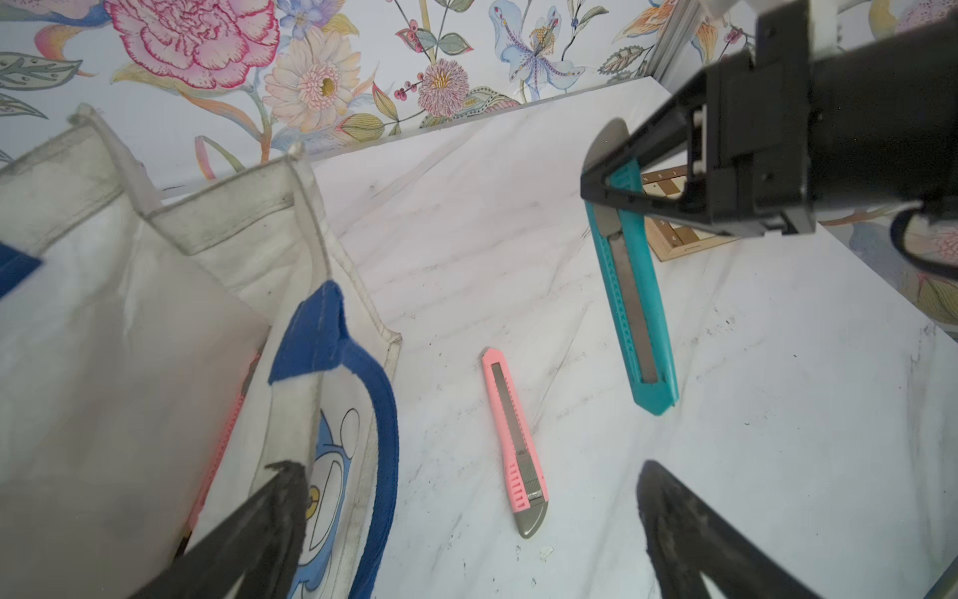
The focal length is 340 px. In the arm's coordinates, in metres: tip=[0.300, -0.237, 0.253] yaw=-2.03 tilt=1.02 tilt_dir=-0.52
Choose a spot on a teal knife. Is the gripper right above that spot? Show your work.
Teal knife: at (635, 311)
Going straight down, the gripper lands at: (451, 503)
Gap right in the picture ≈ 0.099 m
Gap up in the picture ≈ 0.086 m
Picture right, in the arm's axes = (cos(yaw), sin(yaw)) = (cos(-2.03), sin(-2.03)) = (-0.443, -0.896)
Picture up, in the arm's axes = (-sin(yaw), cos(yaw)) = (0.896, -0.443)
Move = gap right × picture right + gap up × picture up = 0.099 × (-0.443, -0.896) + 0.086 × (0.896, -0.443) = (0.033, -0.127) m
New position = tip + move = (0.300, -0.237) + (0.033, -0.127) = (0.333, -0.364) m
Length of the move = √(0.033² + (-0.127)²) = 0.131 m
Lined up (within 0.02 m)? 0.131 ≥ 0.02, so no
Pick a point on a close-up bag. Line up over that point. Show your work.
Close-up bag: at (104, 389)
Going straight down, the gripper lands at: (451, 503)
Gap right in the picture ≈ -0.210 m
Gap up in the picture ≈ 0.051 m
Picture right, in the arm's axes = (cos(yaw), sin(yaw)) = (cos(-2.03), sin(-2.03)) = (-0.443, -0.896)
Picture up, in the arm's axes = (-sin(yaw), cos(yaw)) = (0.896, -0.443)
Move = gap right × picture right + gap up × picture up = -0.210 × (-0.443, -0.896) + 0.051 × (0.896, -0.443) = (0.139, 0.166) m
New position = tip + move = (0.300, -0.237) + (0.139, 0.166) = (0.439, -0.071) m
Length of the move = √(0.139² + 0.166²) = 0.217 m
Already lined up (within 0.02 m)? 0.217 ≥ 0.02, so no
